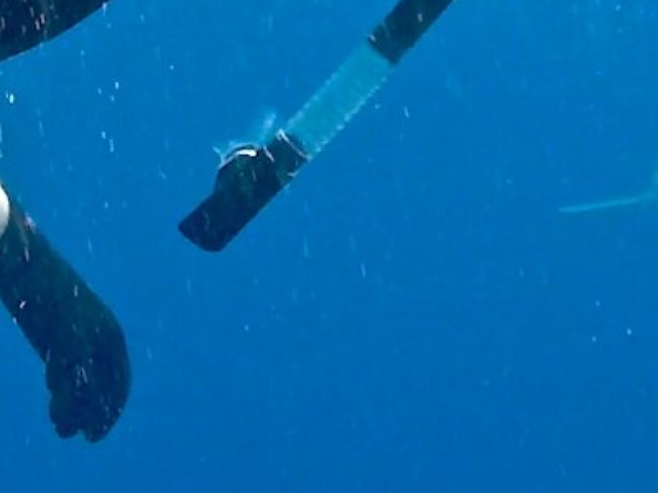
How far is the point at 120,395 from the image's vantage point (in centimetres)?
680

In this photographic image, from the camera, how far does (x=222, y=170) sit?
5374 mm

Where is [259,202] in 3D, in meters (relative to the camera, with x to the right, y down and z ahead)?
(-0.25, -0.16, 5.40)

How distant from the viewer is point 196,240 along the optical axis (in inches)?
211

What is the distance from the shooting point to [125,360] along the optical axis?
6727 mm

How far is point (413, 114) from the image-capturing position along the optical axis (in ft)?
188

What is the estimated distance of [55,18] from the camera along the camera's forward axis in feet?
15.1

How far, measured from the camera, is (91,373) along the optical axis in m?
6.74

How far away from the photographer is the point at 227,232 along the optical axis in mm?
5226

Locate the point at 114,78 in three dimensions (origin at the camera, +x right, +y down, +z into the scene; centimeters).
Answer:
(-824, -663, 5848)

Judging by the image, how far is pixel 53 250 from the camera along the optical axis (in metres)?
6.97
